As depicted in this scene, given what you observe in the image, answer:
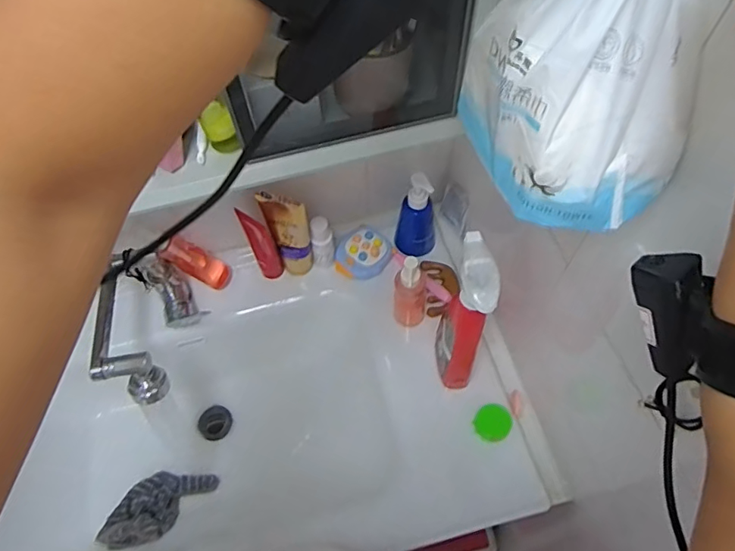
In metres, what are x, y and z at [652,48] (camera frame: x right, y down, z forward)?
(0.160, -0.128, 0.293)

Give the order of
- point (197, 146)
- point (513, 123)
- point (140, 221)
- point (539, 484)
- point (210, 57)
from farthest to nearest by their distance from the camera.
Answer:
point (140, 221)
point (539, 484)
point (197, 146)
point (513, 123)
point (210, 57)

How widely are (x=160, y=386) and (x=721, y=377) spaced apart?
1.930 feet

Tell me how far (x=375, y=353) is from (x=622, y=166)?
1.804ft

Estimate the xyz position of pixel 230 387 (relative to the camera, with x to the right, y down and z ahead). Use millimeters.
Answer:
(-229, 187, 865)

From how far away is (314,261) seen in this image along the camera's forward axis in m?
0.852

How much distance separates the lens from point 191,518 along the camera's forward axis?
0.795 m

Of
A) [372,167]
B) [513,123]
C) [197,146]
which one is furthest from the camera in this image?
[372,167]

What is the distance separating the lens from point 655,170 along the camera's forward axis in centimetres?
34.4

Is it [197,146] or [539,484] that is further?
[539,484]

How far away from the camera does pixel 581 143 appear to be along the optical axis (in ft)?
1.078

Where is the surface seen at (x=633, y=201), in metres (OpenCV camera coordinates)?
(0.182, -0.050, 0.359)

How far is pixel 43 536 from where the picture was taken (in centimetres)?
72.8

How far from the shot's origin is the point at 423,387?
0.793 metres

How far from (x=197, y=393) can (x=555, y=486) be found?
564 millimetres

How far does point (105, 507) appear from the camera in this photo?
78.0cm

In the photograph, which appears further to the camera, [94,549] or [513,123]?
[94,549]

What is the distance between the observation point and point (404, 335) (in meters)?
0.821

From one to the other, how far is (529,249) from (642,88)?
48.8 cm

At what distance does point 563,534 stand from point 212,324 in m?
0.910

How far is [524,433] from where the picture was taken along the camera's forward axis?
0.727m

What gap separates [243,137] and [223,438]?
0.534 m

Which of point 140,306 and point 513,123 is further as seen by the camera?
point 140,306
